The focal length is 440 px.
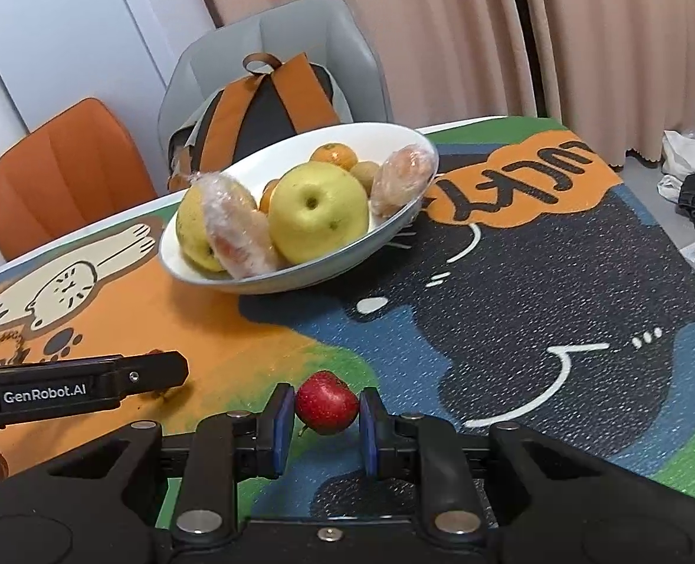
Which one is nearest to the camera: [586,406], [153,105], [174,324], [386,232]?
[586,406]

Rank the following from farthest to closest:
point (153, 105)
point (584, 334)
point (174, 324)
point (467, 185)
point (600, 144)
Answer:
1. point (600, 144)
2. point (153, 105)
3. point (467, 185)
4. point (174, 324)
5. point (584, 334)

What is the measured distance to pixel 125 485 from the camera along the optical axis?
0.062m

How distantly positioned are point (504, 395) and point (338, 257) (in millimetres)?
106

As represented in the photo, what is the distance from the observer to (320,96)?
0.641 metres

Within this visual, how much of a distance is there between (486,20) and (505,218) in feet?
4.128

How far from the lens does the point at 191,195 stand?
0.276 metres

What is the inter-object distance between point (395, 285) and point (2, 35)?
4.326 feet

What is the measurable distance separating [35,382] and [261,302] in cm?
16.2

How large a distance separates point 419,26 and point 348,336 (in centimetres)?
133.0

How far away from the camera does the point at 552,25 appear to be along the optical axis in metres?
1.162

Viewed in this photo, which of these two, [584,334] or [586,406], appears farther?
[584,334]

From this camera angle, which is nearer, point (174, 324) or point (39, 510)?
point (39, 510)

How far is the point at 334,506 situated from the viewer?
158 mm

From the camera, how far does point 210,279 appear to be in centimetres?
26.4

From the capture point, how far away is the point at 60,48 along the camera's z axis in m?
0.851

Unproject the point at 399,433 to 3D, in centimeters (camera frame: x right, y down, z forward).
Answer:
(1.3, 3.6, 10.1)

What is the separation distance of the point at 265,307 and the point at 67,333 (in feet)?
0.660

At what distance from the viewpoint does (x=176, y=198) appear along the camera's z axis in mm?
477

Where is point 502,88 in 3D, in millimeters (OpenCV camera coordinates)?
(529, -655, 1328)

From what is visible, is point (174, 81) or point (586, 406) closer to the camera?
point (586, 406)

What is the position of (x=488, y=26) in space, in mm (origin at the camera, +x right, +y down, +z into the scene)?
(459, -820, 1193)

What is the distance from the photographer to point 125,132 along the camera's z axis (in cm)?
91.9
